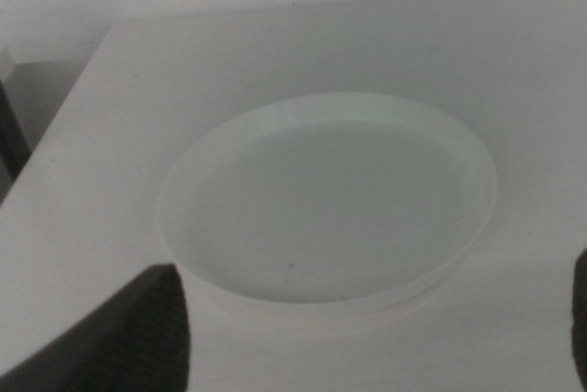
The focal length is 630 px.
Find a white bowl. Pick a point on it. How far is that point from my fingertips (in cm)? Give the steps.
Where the fingertips would meet: pixel (392, 295), depth ≈ 11.9 cm
White bowl: pixel (322, 204), depth ≈ 36.3 cm
Forward = object depth − fingertip depth = 36.3 − 11.9 = 24.4 cm
Right of the fingertips ≈ -3.2 cm
Down from the fingertips ≈ 0.7 cm
Distance = √(forward² + right² + down²) = √(24.4² + (-3.2)² + 0.7²) = 24.6 cm
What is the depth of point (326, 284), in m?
0.31
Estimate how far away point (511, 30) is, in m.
0.55
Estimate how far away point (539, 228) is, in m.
0.34
